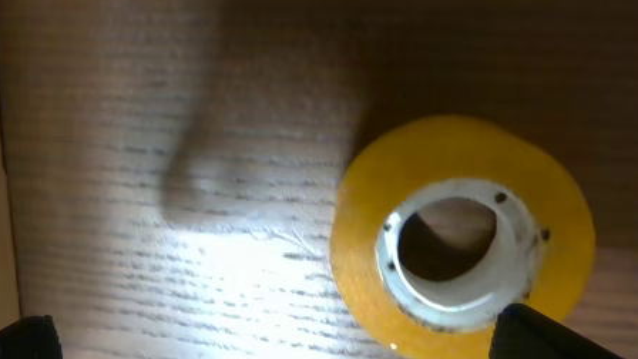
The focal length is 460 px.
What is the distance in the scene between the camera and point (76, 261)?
0.130m

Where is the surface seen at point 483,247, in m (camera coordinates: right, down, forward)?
(0.041, 0.017, 0.122)

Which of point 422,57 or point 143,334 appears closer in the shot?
point 422,57

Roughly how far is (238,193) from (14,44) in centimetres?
7.0

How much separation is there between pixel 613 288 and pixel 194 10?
4.88 inches

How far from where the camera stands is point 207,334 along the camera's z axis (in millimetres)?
135

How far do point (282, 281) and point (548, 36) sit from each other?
0.286 ft

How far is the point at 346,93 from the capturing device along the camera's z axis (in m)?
0.112

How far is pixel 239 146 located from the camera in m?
0.117

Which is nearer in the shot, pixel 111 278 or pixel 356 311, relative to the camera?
pixel 356 311

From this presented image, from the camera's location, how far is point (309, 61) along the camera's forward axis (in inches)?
4.33

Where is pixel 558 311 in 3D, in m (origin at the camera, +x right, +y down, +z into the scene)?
(0.051, 0.028, 0.105)

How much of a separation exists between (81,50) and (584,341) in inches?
4.87

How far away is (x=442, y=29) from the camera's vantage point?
0.350 ft

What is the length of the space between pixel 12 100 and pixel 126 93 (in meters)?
0.033

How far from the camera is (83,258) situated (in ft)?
0.425

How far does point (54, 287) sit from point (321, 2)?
0.113 m

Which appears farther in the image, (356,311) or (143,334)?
(143,334)

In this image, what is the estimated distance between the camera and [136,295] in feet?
0.434

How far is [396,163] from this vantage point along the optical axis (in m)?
0.099

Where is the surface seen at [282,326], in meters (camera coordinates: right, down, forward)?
(-0.011, 0.043, 0.133)
